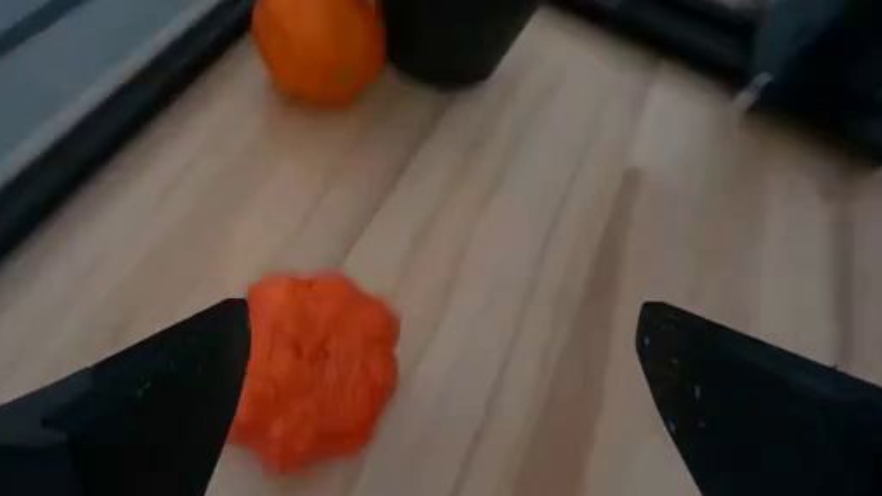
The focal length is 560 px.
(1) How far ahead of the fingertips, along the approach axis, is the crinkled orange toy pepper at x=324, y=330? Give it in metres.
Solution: I'd say 0.083 metres.
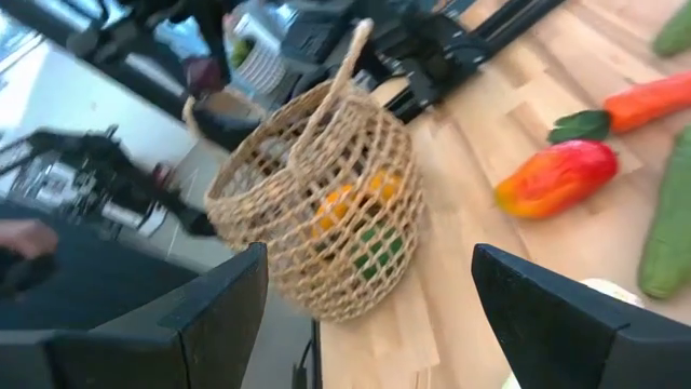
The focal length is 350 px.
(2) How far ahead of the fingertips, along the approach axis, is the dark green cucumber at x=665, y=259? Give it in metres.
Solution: I'd say 0.146 metres.
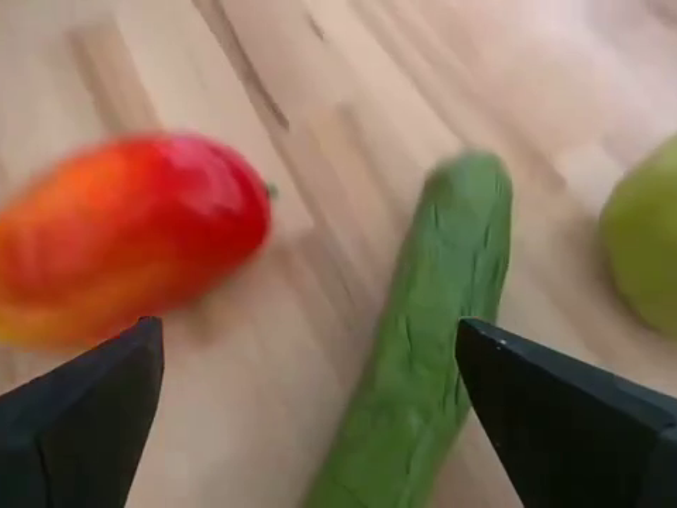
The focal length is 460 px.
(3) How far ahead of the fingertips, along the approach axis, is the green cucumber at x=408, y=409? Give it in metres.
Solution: I'd say 0.012 metres.
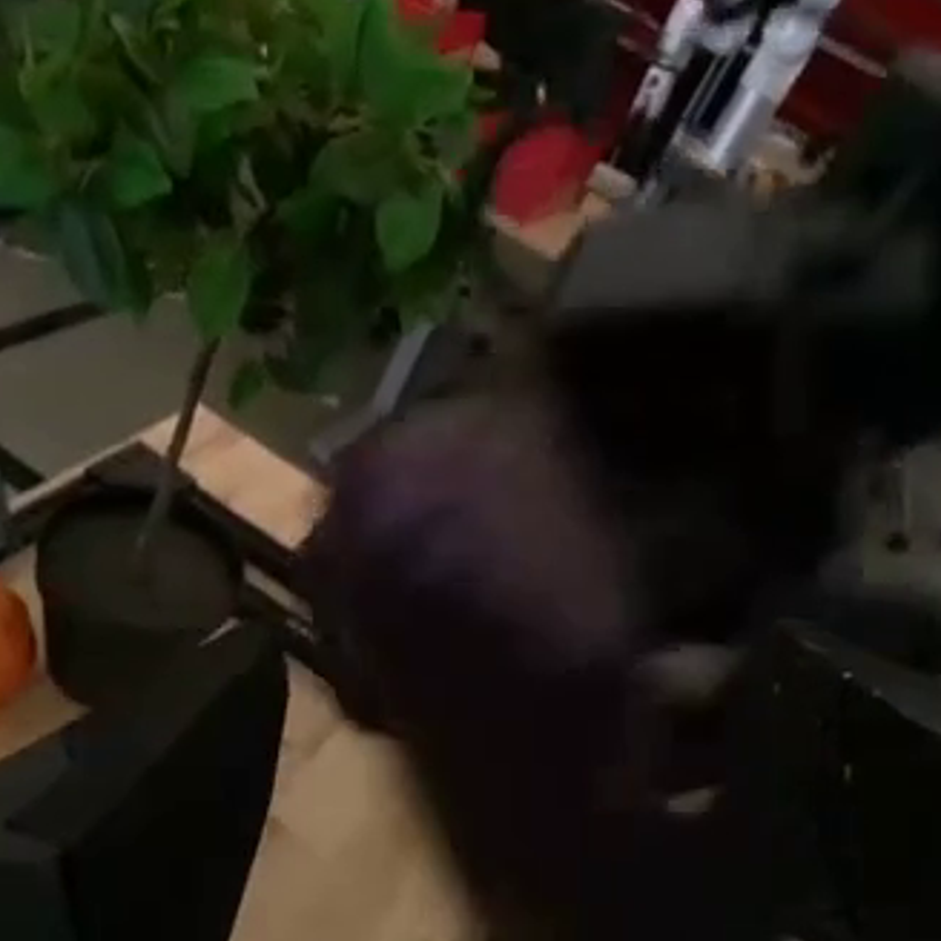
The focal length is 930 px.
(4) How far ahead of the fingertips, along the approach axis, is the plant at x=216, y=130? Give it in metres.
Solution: I'd say 0.271 metres.
